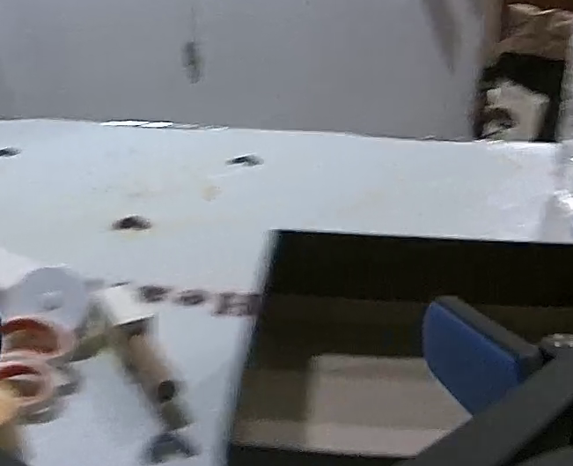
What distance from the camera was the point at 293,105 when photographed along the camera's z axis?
4.190 feet

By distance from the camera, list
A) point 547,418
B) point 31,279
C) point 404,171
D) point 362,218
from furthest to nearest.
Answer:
point 404,171 > point 362,218 > point 31,279 > point 547,418

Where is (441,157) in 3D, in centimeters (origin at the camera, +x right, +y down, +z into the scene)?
(16.2, -7.6, 66.9)

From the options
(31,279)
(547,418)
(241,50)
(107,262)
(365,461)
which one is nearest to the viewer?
(547,418)

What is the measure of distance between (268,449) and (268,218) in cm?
32.9

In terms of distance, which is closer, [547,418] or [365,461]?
[547,418]

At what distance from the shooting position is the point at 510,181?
618mm

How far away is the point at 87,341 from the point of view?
36.7 centimetres

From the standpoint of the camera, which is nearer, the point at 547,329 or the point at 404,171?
the point at 547,329

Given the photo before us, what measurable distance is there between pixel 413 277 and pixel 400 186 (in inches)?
9.50

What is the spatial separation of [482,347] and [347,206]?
457mm

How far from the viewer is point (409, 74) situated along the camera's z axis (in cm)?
124.3

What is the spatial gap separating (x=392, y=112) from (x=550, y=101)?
12.48 inches

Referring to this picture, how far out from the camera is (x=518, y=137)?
1.167 metres

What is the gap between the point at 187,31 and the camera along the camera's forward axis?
1.224 meters

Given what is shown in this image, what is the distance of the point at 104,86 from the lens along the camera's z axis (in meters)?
1.274

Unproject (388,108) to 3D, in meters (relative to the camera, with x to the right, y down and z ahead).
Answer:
(0.204, -0.241, 1.274)

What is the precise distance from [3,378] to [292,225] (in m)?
0.268

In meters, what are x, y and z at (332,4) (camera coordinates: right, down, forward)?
(0.092, -0.428, 1.190)

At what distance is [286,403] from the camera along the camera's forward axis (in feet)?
1.090

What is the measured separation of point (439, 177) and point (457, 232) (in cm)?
11.6

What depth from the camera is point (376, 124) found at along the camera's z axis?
1288 millimetres

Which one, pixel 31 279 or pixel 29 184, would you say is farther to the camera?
pixel 29 184
